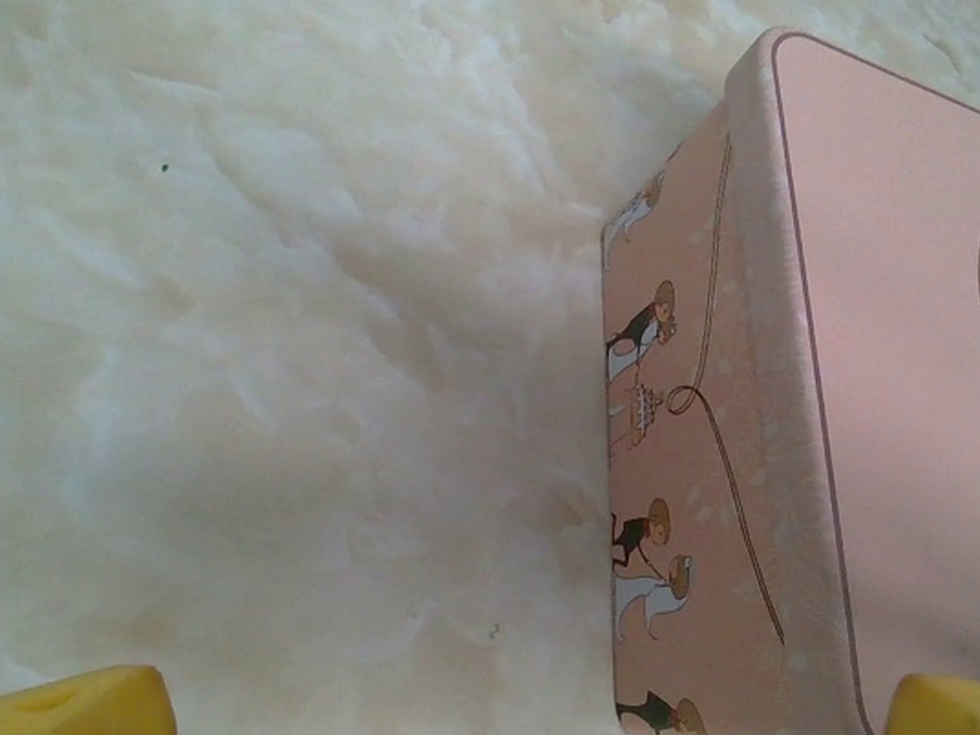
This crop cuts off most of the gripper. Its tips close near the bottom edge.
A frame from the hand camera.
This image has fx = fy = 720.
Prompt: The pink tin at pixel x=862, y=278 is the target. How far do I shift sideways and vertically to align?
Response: Right by 75 millimetres, up by 35 millimetres

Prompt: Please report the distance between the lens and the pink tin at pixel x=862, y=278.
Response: 161 millimetres

